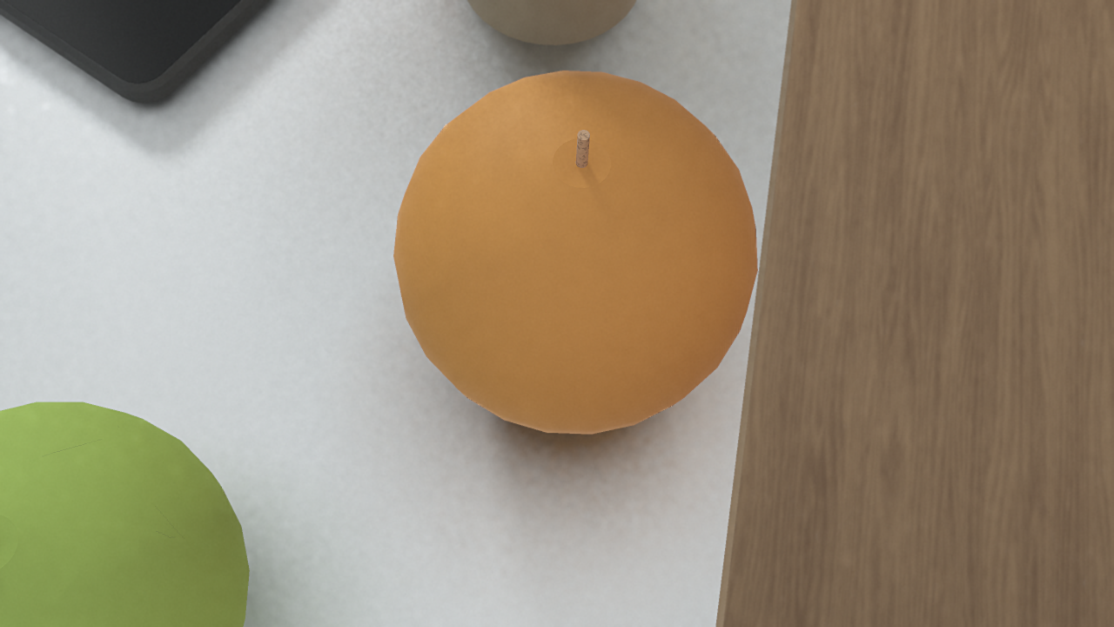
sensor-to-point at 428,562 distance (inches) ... 11.9
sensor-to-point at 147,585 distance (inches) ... 9.2
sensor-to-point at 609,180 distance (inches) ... 10.2
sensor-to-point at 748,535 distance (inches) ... 43.6
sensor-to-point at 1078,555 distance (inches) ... 43.5
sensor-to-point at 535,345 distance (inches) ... 10.2
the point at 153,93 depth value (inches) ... 13.9
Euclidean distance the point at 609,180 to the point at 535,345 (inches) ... 1.5
